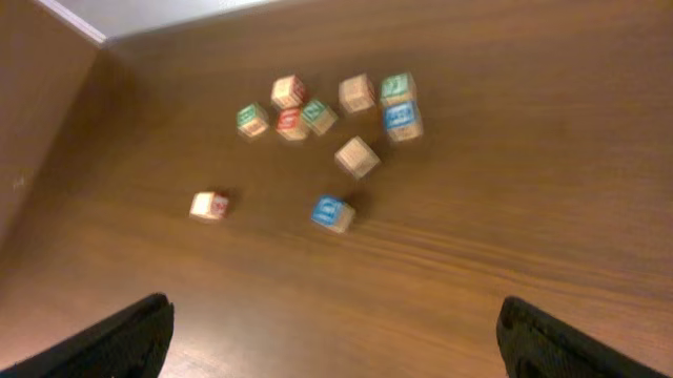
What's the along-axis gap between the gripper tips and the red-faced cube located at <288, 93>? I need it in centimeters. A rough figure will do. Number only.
42
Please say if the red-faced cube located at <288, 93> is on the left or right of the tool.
left
